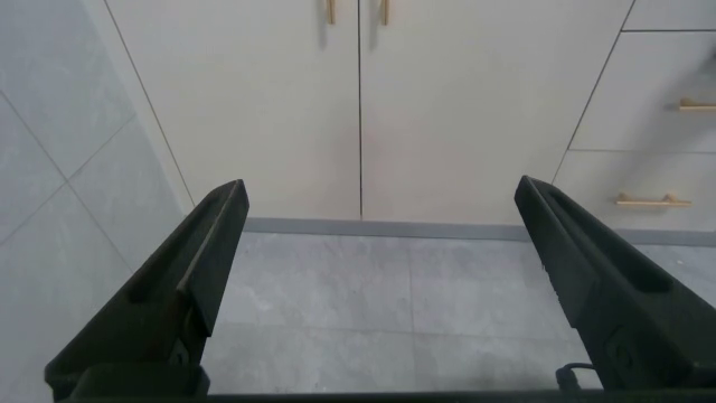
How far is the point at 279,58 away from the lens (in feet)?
2.046

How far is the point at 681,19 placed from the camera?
21.43 inches

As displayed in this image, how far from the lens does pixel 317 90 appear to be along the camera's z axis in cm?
66.1

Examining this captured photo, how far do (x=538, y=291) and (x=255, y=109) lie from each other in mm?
754

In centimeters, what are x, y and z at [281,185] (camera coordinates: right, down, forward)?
(-16.8, -4.8, 82.9)

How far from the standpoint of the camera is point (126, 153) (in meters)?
0.697

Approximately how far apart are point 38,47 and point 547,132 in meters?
0.839

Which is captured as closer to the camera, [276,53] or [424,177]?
[276,53]

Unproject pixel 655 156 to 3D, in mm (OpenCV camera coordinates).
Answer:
(605, -102, 720)

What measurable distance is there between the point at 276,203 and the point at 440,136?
0.408 m

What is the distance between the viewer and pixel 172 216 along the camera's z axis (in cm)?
85.8

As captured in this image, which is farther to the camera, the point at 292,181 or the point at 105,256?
the point at 292,181

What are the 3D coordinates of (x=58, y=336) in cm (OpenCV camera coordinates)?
(-46.0, 20.2, 55.7)

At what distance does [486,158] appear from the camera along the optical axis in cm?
74.1

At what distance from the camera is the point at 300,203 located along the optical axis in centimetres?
86.5

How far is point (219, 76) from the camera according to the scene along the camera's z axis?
2.144ft

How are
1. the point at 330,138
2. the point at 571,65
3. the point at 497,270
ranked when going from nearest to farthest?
the point at 571,65 → the point at 330,138 → the point at 497,270

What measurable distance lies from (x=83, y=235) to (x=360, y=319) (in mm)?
556

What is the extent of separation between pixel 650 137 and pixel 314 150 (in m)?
0.656

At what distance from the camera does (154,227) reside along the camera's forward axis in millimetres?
792

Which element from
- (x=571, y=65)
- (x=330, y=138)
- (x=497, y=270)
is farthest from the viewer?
(x=497, y=270)

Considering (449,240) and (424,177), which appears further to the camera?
(449,240)

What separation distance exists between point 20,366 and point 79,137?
1.138 ft
